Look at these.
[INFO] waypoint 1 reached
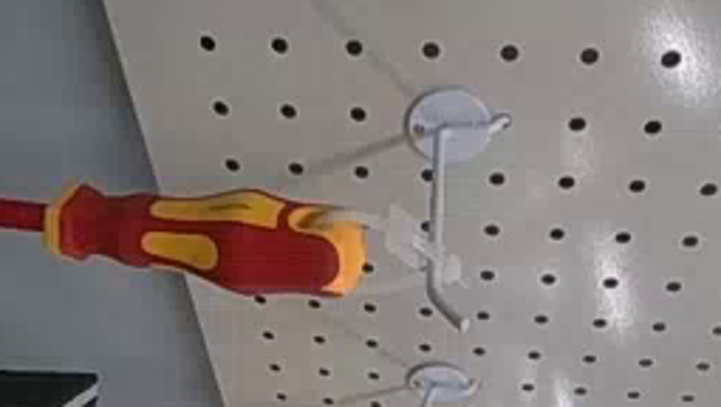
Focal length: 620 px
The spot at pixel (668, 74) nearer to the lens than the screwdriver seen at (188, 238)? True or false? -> false
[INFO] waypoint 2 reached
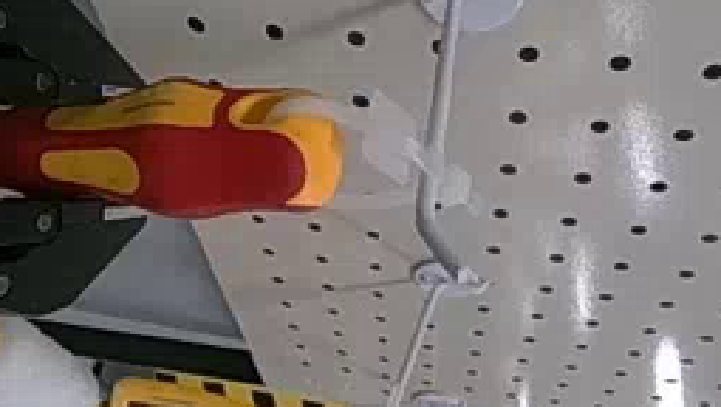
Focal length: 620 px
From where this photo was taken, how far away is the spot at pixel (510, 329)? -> 346 millimeters
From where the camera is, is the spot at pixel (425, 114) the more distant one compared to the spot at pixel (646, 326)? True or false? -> false
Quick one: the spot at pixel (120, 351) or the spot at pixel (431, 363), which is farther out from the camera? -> the spot at pixel (120, 351)
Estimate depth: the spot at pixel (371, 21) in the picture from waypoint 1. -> 221 millimeters
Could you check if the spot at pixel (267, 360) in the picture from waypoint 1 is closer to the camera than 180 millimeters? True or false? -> false
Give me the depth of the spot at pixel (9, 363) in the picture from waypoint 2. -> 263 millimeters
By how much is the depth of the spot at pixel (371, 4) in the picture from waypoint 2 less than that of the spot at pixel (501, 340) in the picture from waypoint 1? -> 131 millimeters
